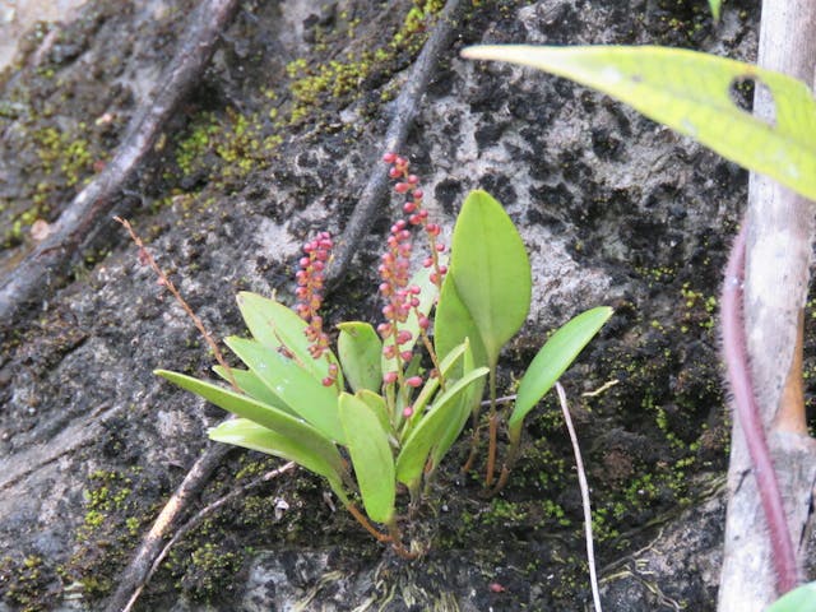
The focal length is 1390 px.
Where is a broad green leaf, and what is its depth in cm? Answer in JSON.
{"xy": [262, 416], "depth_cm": 39.6}
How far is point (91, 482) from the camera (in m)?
0.48
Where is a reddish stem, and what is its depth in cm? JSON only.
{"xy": [752, 418], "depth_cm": 36.4}
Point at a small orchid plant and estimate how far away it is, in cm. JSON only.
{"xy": [389, 364], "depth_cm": 43.4}
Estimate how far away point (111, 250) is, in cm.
57.2
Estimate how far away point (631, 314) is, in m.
0.49
